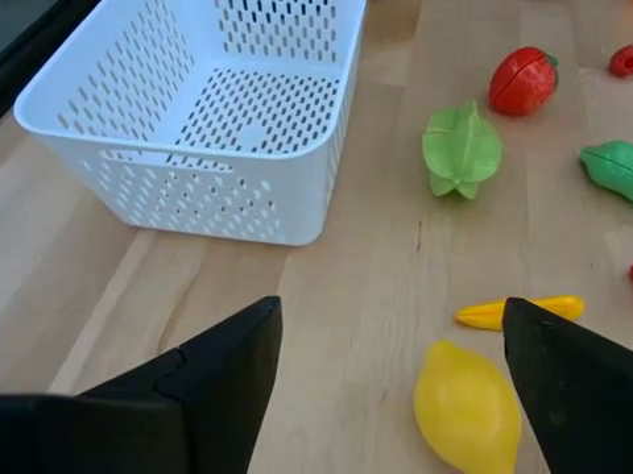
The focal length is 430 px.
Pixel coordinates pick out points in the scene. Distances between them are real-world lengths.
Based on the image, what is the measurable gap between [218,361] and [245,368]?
12 millimetres

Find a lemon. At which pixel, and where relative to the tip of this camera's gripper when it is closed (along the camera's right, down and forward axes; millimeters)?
(467, 408), offset (41, 49, 57)

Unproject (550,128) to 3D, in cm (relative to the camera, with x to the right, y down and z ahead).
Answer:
(17.3, -8.1, 30.2)

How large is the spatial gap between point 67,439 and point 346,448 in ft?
0.569

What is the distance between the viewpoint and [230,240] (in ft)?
0.849

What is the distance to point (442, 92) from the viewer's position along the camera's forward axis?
0.329m

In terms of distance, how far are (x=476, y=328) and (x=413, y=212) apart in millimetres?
82

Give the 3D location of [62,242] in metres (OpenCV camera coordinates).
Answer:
(-0.149, 0.004, 0.264)

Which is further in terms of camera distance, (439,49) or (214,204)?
(439,49)

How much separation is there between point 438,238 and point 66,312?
21.0 centimetres

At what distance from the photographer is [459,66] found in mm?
347

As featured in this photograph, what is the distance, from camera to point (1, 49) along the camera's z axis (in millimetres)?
360

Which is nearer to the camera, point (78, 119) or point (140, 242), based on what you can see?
point (78, 119)

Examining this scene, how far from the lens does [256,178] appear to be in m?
0.189

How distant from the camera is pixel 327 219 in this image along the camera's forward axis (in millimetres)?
264

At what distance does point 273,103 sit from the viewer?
325mm

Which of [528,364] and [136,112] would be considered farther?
[136,112]

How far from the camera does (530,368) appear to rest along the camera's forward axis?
8.5cm
